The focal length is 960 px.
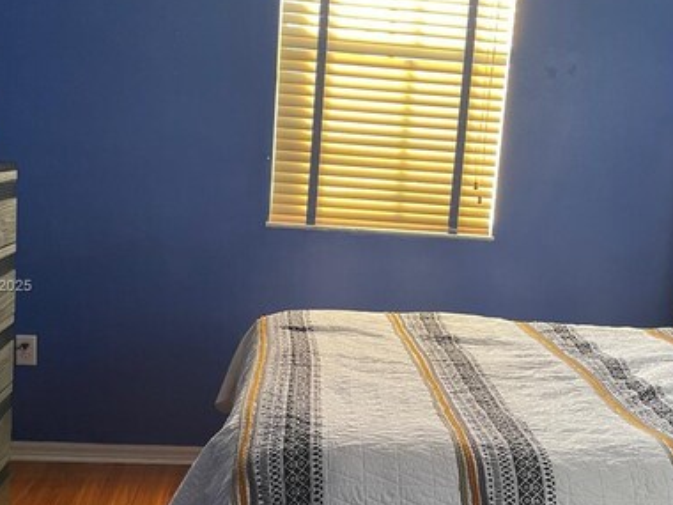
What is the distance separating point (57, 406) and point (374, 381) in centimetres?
170

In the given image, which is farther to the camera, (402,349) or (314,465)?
(402,349)

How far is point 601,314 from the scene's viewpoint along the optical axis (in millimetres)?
3627

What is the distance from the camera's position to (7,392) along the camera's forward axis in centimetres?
261

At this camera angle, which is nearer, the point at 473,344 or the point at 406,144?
the point at 473,344

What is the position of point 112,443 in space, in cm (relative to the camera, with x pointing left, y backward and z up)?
(82, -353, -70)

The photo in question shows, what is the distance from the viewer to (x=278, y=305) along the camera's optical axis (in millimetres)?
3517

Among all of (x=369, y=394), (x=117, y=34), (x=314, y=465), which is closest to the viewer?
(x=314, y=465)

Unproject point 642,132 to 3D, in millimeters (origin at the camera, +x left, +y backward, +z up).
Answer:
(-1130, -3526, 445)

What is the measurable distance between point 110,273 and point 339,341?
1178 millimetres

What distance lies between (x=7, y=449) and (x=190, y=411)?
961mm

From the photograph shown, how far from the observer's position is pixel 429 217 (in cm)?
355

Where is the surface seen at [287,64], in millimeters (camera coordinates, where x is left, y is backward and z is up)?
(171, -3431, 664)

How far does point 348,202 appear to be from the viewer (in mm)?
3515

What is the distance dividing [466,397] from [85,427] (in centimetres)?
186

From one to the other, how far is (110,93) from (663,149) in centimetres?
201

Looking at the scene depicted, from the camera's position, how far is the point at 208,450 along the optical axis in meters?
1.98

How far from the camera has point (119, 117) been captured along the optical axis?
3389 mm

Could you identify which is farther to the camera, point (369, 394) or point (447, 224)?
point (447, 224)

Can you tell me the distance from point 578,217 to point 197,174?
4.62 feet

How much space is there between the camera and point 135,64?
337cm

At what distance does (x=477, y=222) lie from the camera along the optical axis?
3562 millimetres

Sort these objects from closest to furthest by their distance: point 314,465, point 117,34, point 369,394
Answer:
point 314,465 < point 369,394 < point 117,34
